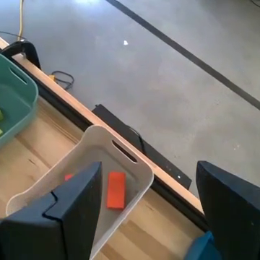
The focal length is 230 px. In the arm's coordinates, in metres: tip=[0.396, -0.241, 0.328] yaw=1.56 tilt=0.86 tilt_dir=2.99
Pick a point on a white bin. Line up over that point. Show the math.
White bin: pixel (133, 154)
Where the gripper would land: (107, 230)
Error right in the picture ≈ 0.034 m
Error up in the picture ≈ 0.112 m
Picture right, in the arm's axes = (cos(yaw), sin(yaw)) = (cos(1.56), sin(1.56)) = (0.011, 1.000)
Picture up, in the arm's axes = (-sin(yaw), cos(yaw)) = (-1.000, 0.011)
Move = error right × picture right + error up × picture up = 0.034 × (0.011, 1.000) + 0.112 × (-1.000, 0.011) = (-0.112, 0.035) m
New position = tip + move = (0.396, -0.241) + (-0.112, 0.035) = (0.284, -0.206) m
Length of the move = √((-0.112)² + 0.035²) = 0.117 m
Lined up to begin with (within 0.02 m)? 0.117 ≥ 0.02, so no
